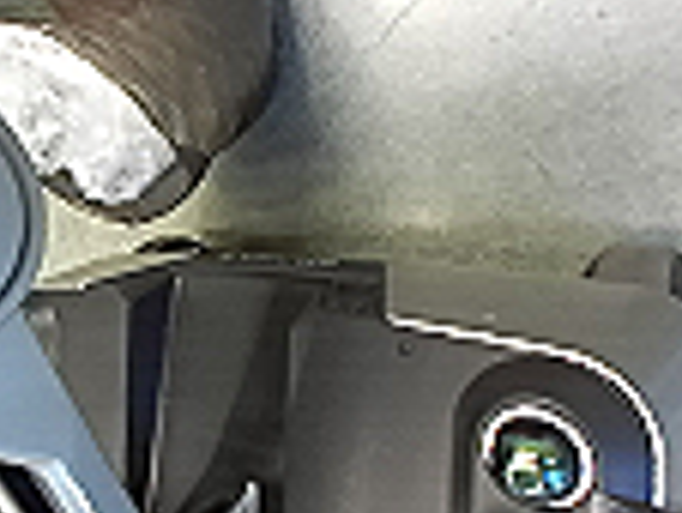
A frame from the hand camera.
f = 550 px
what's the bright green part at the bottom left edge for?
that part is blue-grey, not green
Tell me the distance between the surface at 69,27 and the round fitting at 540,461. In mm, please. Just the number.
473
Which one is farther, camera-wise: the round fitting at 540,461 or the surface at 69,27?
surface at 69,27
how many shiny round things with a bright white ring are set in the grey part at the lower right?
just one
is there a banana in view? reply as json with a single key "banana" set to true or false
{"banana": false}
